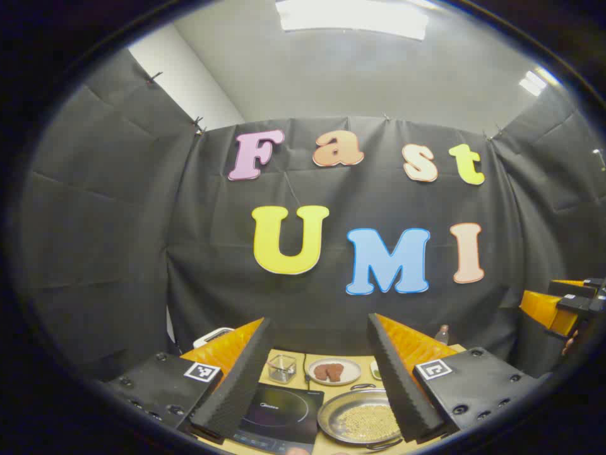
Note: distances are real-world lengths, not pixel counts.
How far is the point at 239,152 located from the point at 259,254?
2.621 feet

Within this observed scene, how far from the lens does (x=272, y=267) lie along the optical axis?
2.935 feet

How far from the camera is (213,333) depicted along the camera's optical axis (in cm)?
63.7

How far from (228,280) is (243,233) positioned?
0.277 m

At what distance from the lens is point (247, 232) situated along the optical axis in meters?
0.969

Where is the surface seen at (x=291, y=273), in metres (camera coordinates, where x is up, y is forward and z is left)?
(-0.231, 0.876, 0.051)

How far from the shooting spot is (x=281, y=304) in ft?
2.800

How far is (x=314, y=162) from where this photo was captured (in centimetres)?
109.3

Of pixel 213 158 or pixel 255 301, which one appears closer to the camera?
pixel 255 301

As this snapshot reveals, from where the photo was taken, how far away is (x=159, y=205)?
0.920 m

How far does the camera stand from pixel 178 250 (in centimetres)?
97.0

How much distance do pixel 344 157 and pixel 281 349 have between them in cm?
120.3

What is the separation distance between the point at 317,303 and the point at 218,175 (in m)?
0.993

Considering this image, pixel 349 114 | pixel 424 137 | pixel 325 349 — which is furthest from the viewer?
pixel 349 114

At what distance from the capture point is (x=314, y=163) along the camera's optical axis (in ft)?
3.558

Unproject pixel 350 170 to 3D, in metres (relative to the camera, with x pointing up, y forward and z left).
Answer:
(0.346, 1.025, -0.249)

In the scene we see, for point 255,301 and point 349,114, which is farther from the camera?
point 349,114
